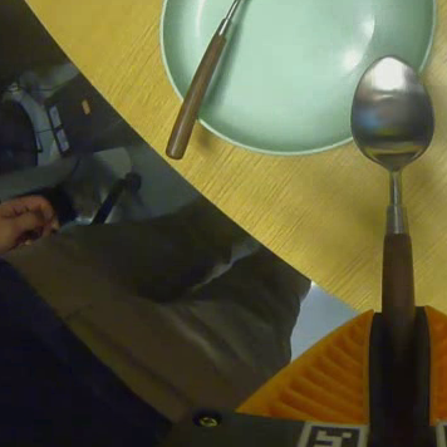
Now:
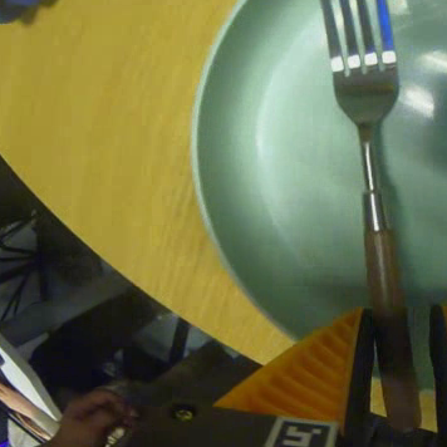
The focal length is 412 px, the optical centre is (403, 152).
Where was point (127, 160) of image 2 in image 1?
[124, 7]
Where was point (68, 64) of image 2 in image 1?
out of view
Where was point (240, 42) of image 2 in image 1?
out of view
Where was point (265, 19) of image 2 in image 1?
out of view
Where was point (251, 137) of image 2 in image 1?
out of view
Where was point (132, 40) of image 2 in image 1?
out of view
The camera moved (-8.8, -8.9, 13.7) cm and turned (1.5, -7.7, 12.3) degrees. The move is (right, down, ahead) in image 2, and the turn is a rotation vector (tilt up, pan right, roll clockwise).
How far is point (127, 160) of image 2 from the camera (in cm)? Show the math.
Same point in image 1: (124, 7)
Lens distortion: too large to triangulate
Estimated depth ≈ 17.3 cm
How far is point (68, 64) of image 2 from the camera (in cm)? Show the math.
Same point in image 1: out of view, so can't triangulate
Estimated depth ≈ 17.1 cm
